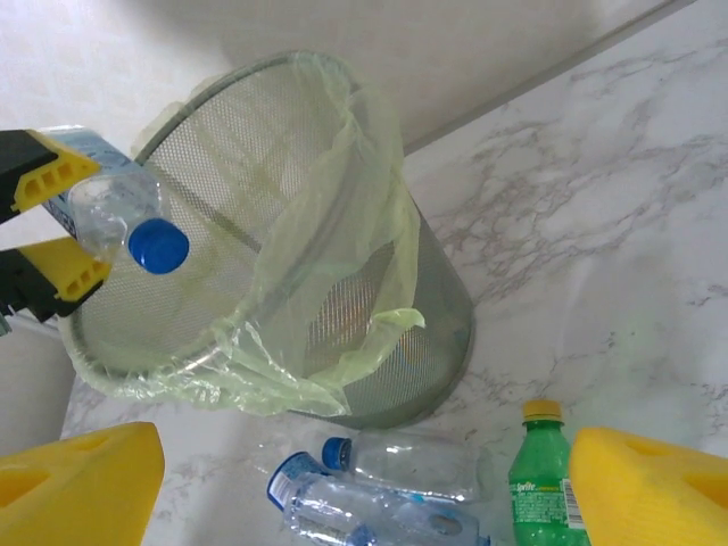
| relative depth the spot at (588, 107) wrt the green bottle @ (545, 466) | 19.6 cm |
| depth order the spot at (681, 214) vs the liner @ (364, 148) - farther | the spot at (681, 214) |
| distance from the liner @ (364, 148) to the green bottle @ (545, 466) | 26.3 cm |
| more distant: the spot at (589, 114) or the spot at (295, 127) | the spot at (589, 114) |
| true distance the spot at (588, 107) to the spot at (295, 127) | 35.6 cm |
